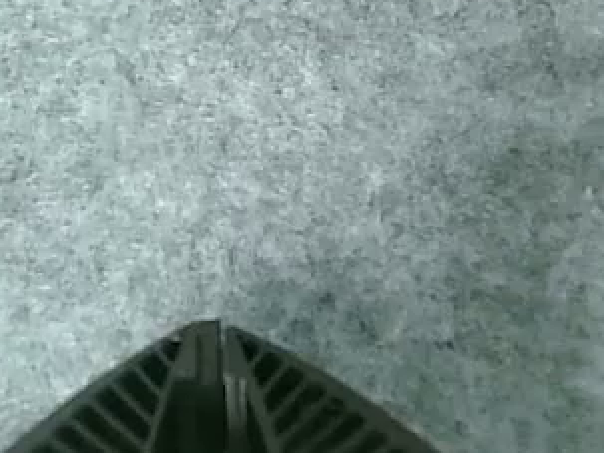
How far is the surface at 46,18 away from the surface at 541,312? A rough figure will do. Approximately 11 cm.
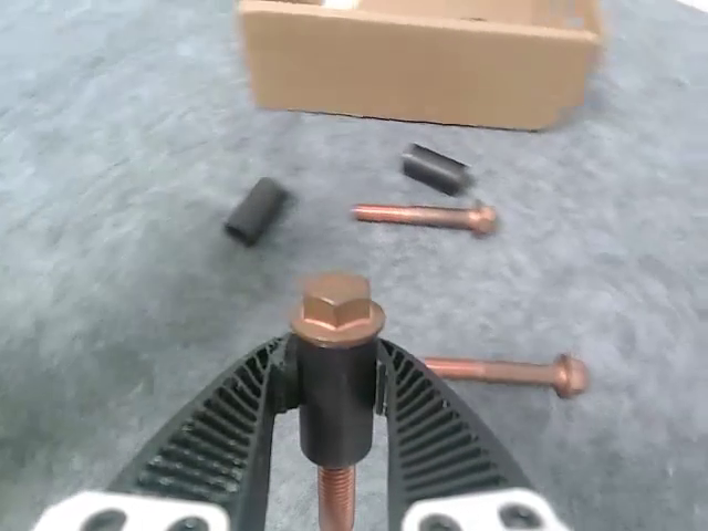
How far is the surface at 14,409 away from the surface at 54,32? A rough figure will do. Approximately 25 cm.
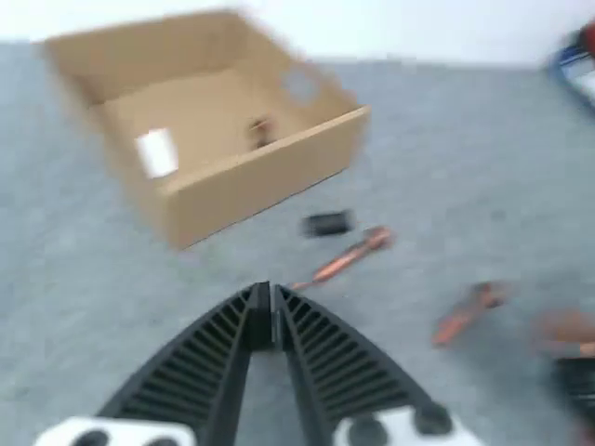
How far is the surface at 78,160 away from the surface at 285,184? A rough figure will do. Approximately 17 cm.
